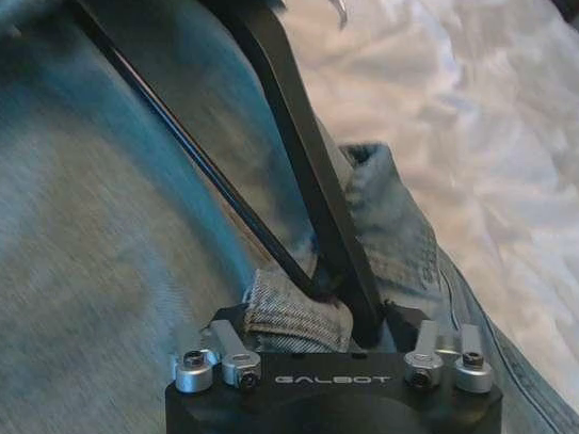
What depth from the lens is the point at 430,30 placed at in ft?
1.778

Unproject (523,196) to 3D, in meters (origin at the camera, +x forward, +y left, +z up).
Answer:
(0.499, -0.284, 0.025)

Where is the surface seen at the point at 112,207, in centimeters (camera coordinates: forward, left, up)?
(22.5, 9.5, 0.5)

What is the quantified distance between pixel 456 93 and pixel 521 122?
0.106 metres

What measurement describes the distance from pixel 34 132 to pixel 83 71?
0.043 meters

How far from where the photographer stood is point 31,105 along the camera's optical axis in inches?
9.02

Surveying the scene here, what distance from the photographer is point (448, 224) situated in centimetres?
40.5

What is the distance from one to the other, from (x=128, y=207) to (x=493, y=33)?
760mm

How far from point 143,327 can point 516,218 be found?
0.433 metres

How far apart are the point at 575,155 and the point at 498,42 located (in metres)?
0.249

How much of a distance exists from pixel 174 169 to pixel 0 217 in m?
0.087

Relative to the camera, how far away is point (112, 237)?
219 millimetres

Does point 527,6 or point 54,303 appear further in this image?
point 527,6

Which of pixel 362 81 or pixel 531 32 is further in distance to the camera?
pixel 531 32

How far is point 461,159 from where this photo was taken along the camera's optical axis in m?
0.489

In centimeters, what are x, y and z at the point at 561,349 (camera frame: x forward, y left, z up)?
(38.5, -25.7, -12.5)

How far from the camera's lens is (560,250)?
0.473 metres

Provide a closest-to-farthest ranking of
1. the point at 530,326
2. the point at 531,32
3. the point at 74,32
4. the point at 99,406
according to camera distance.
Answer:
the point at 99,406
the point at 74,32
the point at 530,326
the point at 531,32

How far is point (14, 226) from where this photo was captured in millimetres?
205

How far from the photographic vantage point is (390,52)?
0.495 m

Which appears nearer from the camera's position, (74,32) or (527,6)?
(74,32)

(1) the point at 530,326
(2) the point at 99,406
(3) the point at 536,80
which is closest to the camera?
(2) the point at 99,406

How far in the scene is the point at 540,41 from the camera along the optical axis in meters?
0.915
